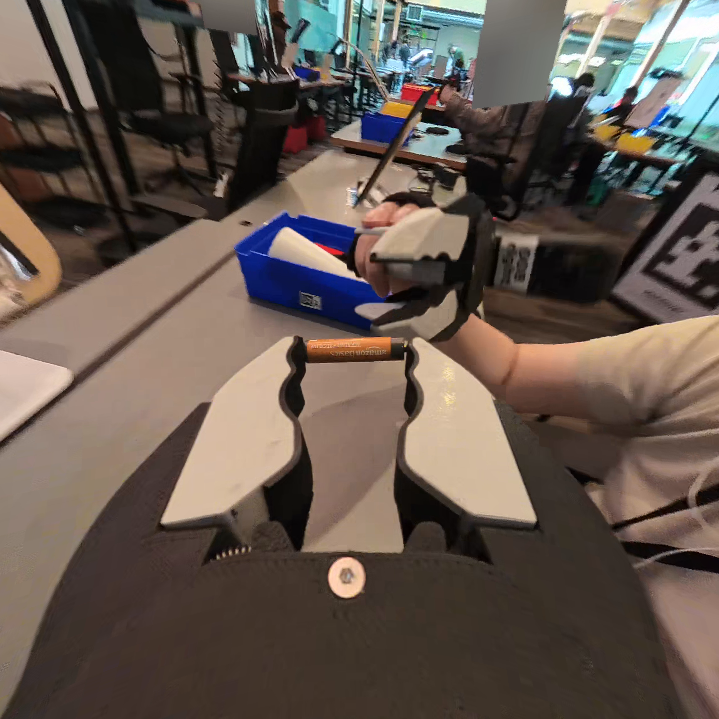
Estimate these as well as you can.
Prompt: From where the camera is, is point x=565, y=96 the more distant one compared to point x=417, y=287? Answer yes or no.
Response: Yes

Prompt: Tell me if point x=282, y=109 is beyond 2.2 metres from the camera. Answer yes or no.
Response: No

Prompt: Distance of point x=399, y=46 from the lens?
Response: 4.99 metres

Prompt: How far does point x=565, y=96 sit from point x=399, y=46?
Response: 4.90 metres

Prompt: Please report how much more distance separates the camera from point x=160, y=185 than from point x=410, y=379.
Response: 2.52 metres

